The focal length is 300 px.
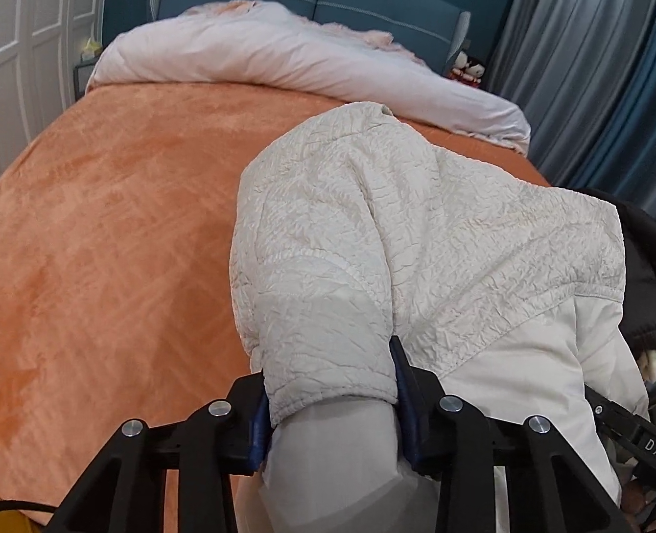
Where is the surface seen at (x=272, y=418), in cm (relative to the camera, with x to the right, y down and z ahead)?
(-1.7, 4.5, 8.2)

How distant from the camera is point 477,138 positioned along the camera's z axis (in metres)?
0.986

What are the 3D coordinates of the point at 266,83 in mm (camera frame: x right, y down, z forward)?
(-196, -570, 811)

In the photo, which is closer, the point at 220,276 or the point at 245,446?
the point at 245,446

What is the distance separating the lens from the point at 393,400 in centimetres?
8.4

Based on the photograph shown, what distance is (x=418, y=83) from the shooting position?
2.690ft

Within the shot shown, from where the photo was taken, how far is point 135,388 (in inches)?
8.85

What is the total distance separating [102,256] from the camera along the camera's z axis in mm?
307

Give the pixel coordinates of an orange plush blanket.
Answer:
(106, 239)

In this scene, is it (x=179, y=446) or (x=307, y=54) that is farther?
(x=307, y=54)

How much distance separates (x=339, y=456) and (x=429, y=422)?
26mm

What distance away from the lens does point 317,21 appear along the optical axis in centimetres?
126.0

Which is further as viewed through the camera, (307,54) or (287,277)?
(307,54)

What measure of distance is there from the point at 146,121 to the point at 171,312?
0.526 m

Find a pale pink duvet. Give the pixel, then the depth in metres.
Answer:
(287, 57), 0.741 metres

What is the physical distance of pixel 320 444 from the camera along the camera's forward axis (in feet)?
0.239

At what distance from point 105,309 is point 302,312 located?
28.8 cm

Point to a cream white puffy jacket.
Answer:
[424,248]

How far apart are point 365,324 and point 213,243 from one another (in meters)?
0.309

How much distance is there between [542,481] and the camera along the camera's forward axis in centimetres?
4.3
